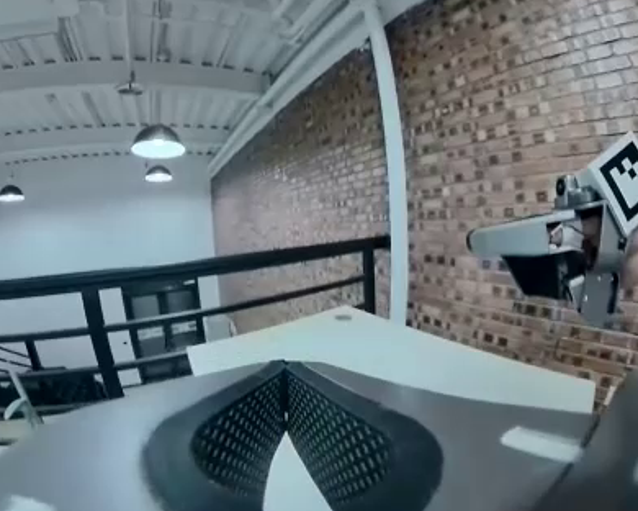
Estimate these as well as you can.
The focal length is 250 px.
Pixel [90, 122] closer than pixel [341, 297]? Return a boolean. false
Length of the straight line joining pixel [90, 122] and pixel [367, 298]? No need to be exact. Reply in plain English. The distance of pixel [90, 122] from pixel [367, 298] is about 4.8 meters.
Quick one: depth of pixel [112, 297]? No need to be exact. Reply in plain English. The distance between the lens and pixel [112, 297] is 4.5 meters.
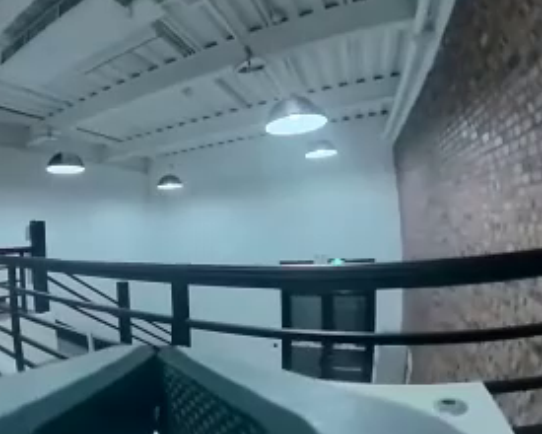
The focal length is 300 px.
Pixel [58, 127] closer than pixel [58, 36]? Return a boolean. false
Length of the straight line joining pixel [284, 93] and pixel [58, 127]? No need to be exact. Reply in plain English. The distance of pixel [284, 93] from pixel [58, 127] is about 3.5 meters.
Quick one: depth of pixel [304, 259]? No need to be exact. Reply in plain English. The distance between the lens and pixel [304, 259] is 6.2 meters.
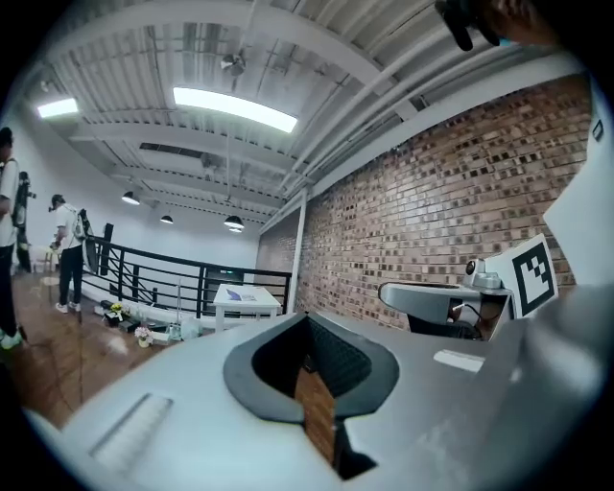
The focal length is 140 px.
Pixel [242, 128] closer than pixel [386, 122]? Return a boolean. false
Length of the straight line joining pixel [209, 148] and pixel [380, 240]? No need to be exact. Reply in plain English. The distance of pixel [209, 148] from pixel [380, 240] is about 2.7 meters.
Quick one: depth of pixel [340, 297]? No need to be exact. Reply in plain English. The distance between the lens and pixel [340, 297] is 1.6 meters.
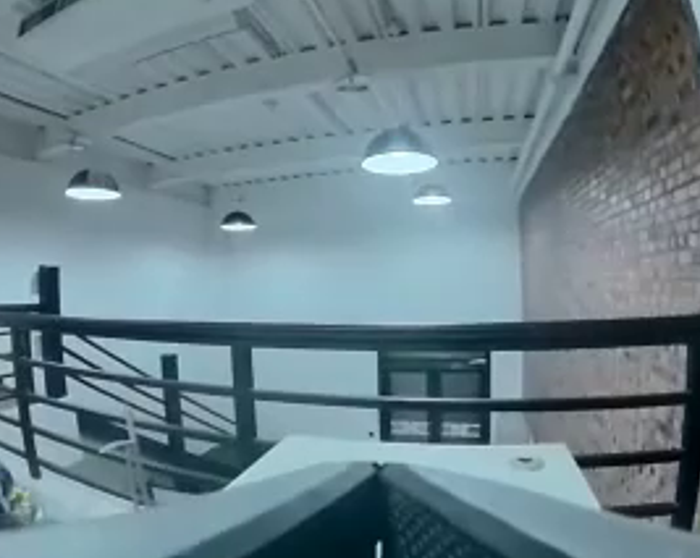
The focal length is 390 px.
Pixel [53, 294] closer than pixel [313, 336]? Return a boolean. false
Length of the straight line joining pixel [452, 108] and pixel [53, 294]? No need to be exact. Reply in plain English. The distance of pixel [452, 108] from pixel [53, 294] is about 4.5 meters.
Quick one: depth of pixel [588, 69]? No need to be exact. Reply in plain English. The distance between the lens and pixel [588, 69] is 2.1 meters.
